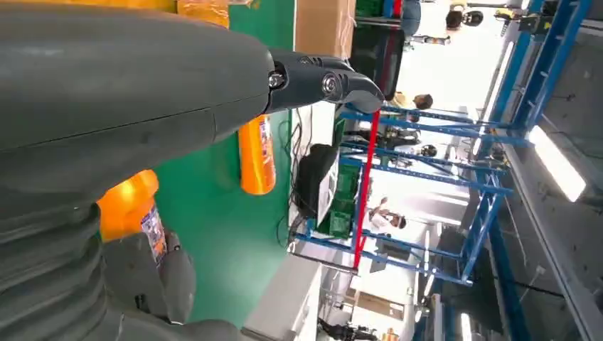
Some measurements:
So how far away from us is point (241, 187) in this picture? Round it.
From the look of it, point (241, 187) is 29 inches from the camera.

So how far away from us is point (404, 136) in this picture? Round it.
From the look of it, point (404, 136) is 149 inches from the camera.

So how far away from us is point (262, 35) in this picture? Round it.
From the look of it, point (262, 35) is 27 inches from the camera.

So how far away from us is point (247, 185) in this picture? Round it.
From the look of it, point (247, 185) is 27 inches from the camera.

